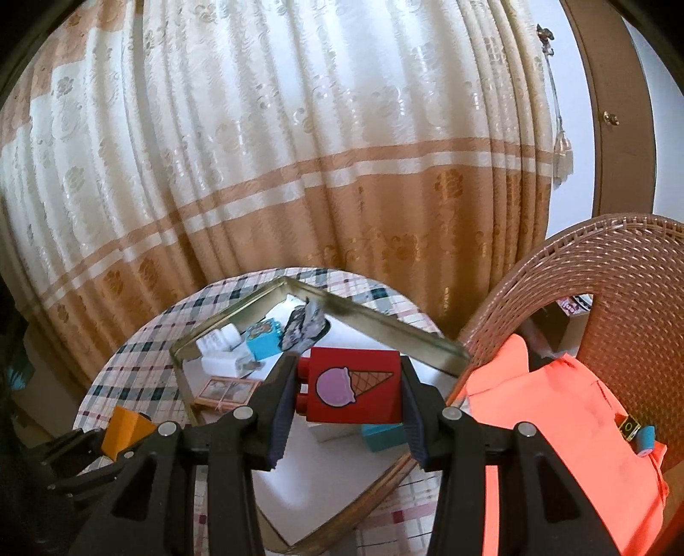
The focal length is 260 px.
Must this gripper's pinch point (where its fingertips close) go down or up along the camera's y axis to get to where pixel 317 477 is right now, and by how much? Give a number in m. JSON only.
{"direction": "down", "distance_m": 0.104}

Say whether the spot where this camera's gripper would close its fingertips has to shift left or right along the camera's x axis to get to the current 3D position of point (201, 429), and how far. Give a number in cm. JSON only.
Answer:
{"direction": "left", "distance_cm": 4.8}

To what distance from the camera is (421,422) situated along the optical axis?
0.239 feet

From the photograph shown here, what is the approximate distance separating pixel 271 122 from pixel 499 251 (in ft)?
1.90

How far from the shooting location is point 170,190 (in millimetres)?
458

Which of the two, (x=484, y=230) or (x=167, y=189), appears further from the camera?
(x=484, y=230)

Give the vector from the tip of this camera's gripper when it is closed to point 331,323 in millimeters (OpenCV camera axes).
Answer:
(-18, -1, 190)

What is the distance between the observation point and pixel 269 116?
370 mm

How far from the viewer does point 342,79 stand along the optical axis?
0.41m

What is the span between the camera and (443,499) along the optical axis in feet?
0.15

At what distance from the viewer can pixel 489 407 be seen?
0.34m

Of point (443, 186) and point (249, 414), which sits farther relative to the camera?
point (443, 186)

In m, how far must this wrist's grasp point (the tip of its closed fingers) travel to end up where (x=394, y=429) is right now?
0.07

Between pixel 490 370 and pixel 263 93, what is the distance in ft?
1.93

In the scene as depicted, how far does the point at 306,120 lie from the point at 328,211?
0.681 ft

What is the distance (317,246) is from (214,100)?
37.7cm

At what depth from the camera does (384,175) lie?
21.33 inches

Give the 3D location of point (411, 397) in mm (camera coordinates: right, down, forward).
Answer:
(23, 36, 86)

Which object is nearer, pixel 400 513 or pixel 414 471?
pixel 400 513

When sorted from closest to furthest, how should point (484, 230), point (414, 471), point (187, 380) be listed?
point (414, 471) < point (187, 380) < point (484, 230)

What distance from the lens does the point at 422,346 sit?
228 mm

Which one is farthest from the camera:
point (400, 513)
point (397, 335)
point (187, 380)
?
point (187, 380)

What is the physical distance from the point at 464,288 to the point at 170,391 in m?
0.72

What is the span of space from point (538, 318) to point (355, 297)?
0.69 metres

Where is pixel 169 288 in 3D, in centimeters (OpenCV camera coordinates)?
(-49.0, -1.8, 61.4)

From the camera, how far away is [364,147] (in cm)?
51.4

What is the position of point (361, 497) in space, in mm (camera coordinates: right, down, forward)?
(9, 110, 112)
